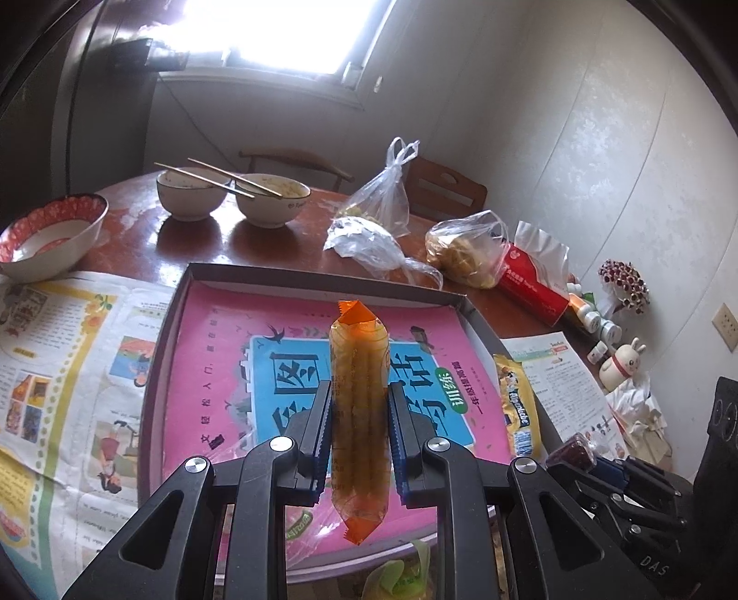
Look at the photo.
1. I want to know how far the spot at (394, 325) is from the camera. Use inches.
Depth: 11.2 inches.
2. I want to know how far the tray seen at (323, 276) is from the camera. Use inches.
Depth: 10.3 inches.
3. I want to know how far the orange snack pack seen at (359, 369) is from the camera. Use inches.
Depth: 4.3 inches.
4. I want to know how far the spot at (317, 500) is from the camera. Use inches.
Depth: 2.6 inches.
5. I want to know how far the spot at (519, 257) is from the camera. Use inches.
Depth: 19.0 inches.
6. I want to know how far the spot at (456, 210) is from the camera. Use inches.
Depth: 46.4 inches.
